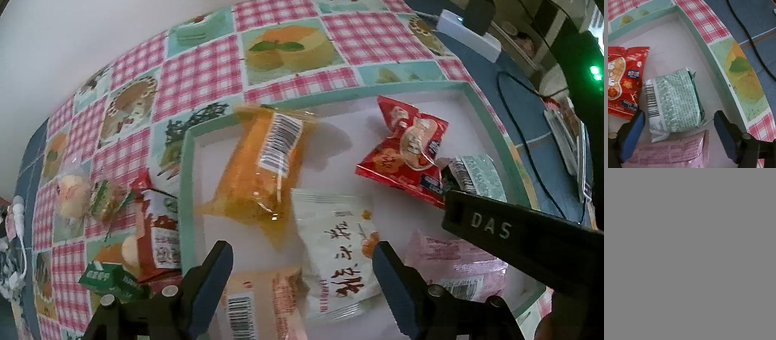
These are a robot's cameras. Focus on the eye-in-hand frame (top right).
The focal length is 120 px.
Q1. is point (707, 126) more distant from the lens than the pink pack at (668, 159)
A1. Yes

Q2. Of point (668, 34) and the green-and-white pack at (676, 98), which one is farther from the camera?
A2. Point (668, 34)

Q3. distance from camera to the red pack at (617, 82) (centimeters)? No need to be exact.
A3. Approx. 11 cm

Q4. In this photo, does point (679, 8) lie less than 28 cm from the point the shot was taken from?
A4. Yes

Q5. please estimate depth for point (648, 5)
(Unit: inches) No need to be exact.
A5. Approx. 6 in

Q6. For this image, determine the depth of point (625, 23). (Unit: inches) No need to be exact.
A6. Approx. 6 in

